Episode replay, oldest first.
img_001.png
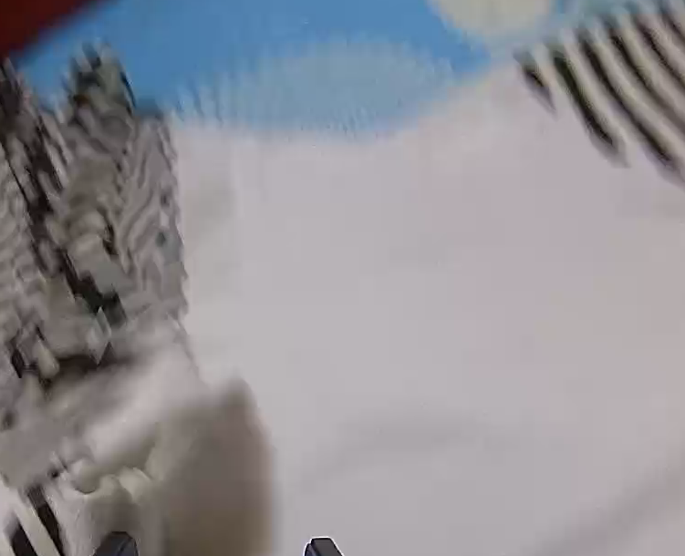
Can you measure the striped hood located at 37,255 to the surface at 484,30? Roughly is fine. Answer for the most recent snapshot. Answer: 0.27 m.
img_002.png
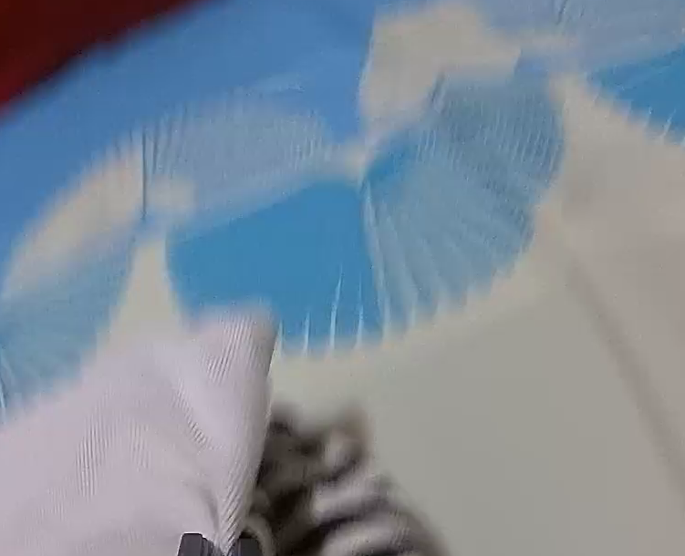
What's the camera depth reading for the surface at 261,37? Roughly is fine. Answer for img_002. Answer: 0.61 m.
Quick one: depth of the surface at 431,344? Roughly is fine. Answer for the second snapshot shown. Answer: 0.30 m.
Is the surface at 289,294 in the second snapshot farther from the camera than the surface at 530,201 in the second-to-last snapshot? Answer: Yes.
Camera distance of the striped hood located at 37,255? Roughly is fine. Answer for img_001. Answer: 0.33 m.
